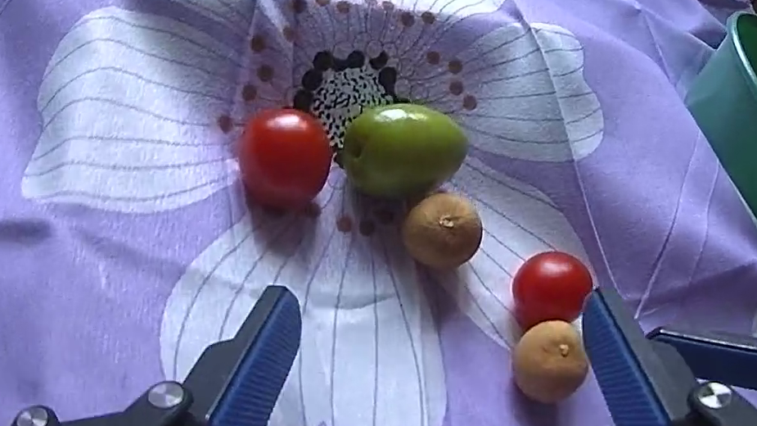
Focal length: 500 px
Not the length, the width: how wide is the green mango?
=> My estimate is 3.2cm.
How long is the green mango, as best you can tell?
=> 4.5cm, roughly.
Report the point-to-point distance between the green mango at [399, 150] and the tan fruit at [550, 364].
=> Best guess: 8.5cm.
